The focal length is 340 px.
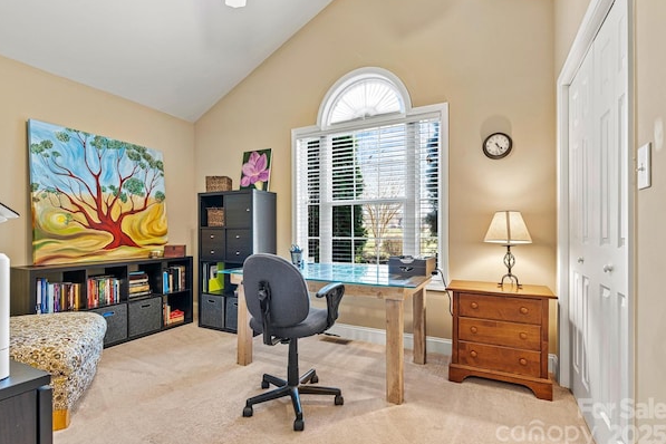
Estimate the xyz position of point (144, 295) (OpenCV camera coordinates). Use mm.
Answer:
(-2010, 782, 3610)

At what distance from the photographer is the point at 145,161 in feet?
12.9

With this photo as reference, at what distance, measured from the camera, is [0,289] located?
0.78m

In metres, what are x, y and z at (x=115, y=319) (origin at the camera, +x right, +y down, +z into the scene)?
(-2.10, 0.95, 3.27)

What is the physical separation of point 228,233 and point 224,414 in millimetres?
2120

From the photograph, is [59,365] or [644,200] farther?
[59,365]

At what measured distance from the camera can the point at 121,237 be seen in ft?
12.1

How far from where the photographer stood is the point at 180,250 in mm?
3967

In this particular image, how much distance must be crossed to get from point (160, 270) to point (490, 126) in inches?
144

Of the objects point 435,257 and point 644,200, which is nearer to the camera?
point 644,200

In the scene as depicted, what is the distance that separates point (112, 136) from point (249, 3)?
2000mm

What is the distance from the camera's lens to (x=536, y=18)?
2723mm

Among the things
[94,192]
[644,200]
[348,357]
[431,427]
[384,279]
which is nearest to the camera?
[644,200]

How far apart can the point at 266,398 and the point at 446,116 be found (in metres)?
2.67

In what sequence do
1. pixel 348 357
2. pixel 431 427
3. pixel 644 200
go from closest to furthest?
pixel 644 200 < pixel 431 427 < pixel 348 357

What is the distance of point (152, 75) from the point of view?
365 cm

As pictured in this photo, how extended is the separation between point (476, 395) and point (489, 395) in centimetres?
8

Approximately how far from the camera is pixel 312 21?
12.4 ft

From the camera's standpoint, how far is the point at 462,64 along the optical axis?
2.99 m

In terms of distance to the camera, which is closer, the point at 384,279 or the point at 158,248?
the point at 384,279

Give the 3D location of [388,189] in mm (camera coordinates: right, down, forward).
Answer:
(560, -327, 3380)

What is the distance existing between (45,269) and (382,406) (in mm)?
2946

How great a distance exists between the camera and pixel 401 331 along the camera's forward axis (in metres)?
2.19
